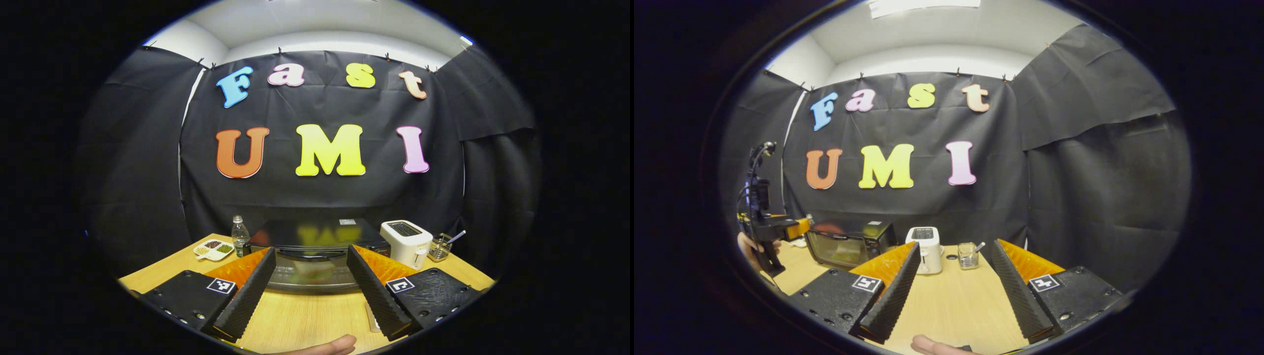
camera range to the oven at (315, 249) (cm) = 28
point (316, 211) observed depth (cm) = 72
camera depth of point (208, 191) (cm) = 71
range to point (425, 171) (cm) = 67
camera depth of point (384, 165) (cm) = 71
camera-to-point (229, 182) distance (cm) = 72
